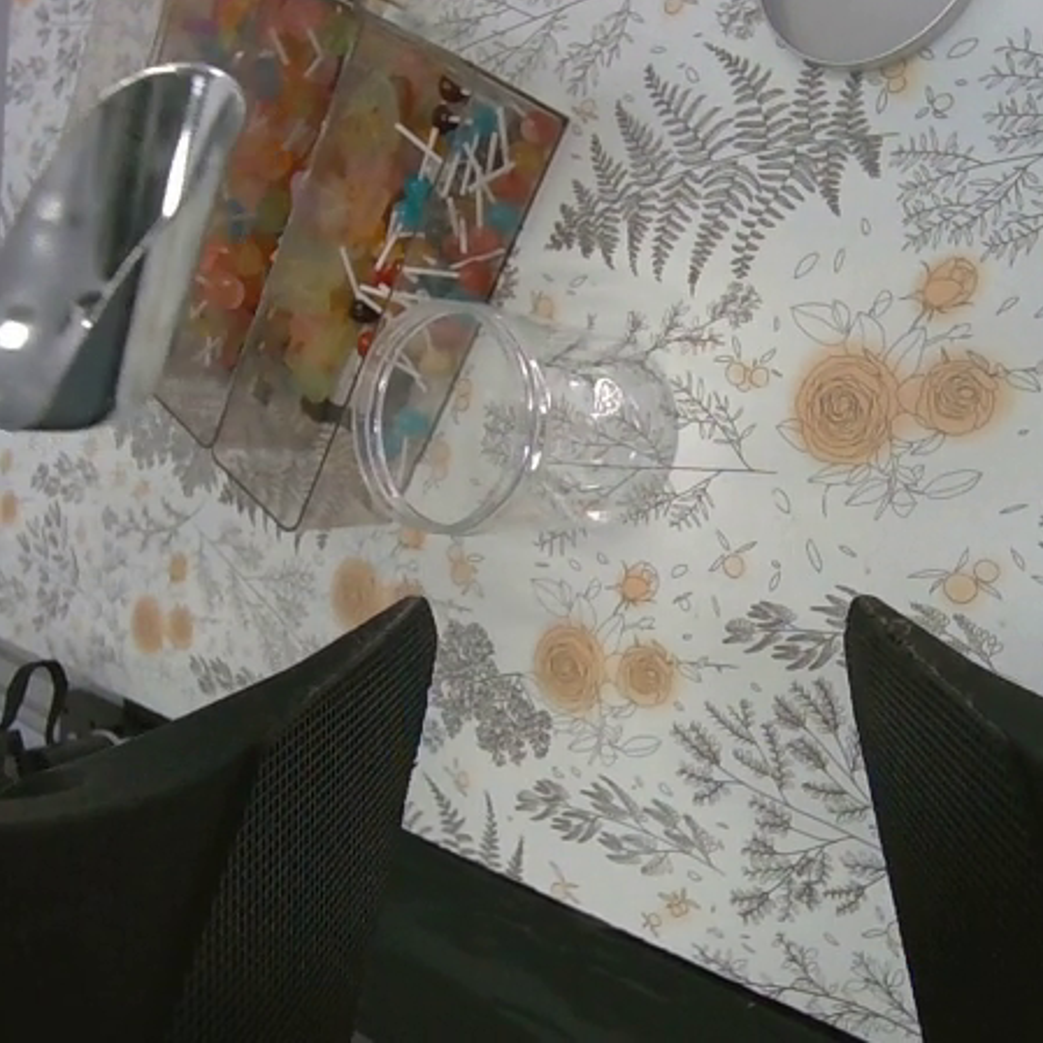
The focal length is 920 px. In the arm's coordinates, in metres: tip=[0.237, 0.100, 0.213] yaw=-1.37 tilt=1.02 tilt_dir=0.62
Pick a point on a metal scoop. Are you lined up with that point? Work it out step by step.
Metal scoop: pixel (96, 263)
Spot straight below the gripper: (964, 558)
Offset right in the picture ~ -0.174 m
Offset up in the picture ~ 0.083 m
Picture right, in the arm's axes = (cos(yaw), sin(yaw)) = (cos(-1.37), sin(-1.37)) = (0.199, -0.980)
Picture up, in the arm's axes = (-sin(yaw), cos(yaw)) = (0.980, 0.199)
Move = offset right * picture right + offset up * picture up = -0.174 * (0.199, -0.980) + 0.083 * (0.980, 0.199) = (0.047, 0.187) m
Target = tip + move = (0.237, 0.100) + (0.047, 0.187) = (0.284, 0.287) m
Length of the move = sqrt(0.047**2 + 0.187**2) = 0.193 m
Lined up (within 0.02 m)? 0.193 >= 0.02, so no
